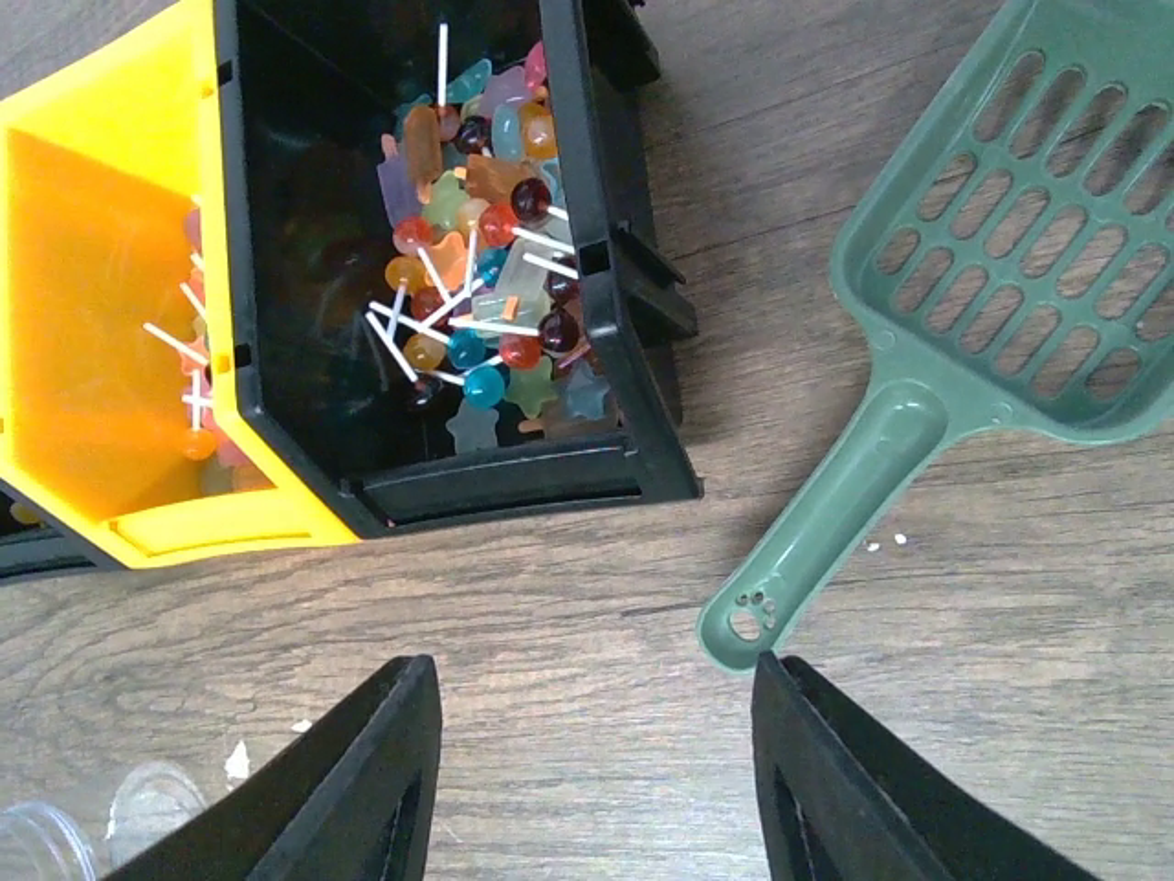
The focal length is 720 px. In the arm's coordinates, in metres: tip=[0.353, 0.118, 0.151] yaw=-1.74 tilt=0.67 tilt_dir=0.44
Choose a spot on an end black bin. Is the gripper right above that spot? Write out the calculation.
End black bin: pixel (316, 72)
Spot straight below the gripper: (767, 599)
Error right in the image ≈ -0.142 m
Error up in the image ≈ 0.174 m
Image right, in the arm's axes = (cos(yaw), sin(yaw)) = (cos(-1.74), sin(-1.74)) = (-0.168, -0.986)
Image up, in the arm's axes = (-sin(yaw), cos(yaw)) = (0.986, -0.168)
Move = error right × image right + error up × image up = -0.142 × (-0.168, -0.986) + 0.174 × (0.986, -0.168) = (0.195, 0.111) m
Target = tip + move = (0.353, 0.118) + (0.195, 0.111) = (0.548, 0.229) m
Length of the move = √(0.195² + 0.111²) = 0.224 m
Lined up (within 0.02 m)? 0.224 ≥ 0.02, so no
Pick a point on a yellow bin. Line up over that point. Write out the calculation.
Yellow bin: pixel (112, 142)
Spot straight below the gripper: (767, 599)
Error right in the image ≈ -0.244 m
Error up in the image ≈ 0.168 m
Image right, in the arm's axes = (cos(yaw), sin(yaw)) = (cos(-1.74), sin(-1.74)) = (-0.168, -0.986)
Image up, in the arm's axes = (-sin(yaw), cos(yaw)) = (0.986, -0.168)
Move = error right × image right + error up × image up = -0.244 × (-0.168, -0.986) + 0.168 × (0.986, -0.168) = (0.207, 0.212) m
Target = tip + move = (0.353, 0.118) + (0.207, 0.212) = (0.560, 0.330) m
Length of the move = √(0.207² + 0.212²) = 0.296 m
Lined up already (within 0.02 m)? 0.296 ≥ 0.02, so no
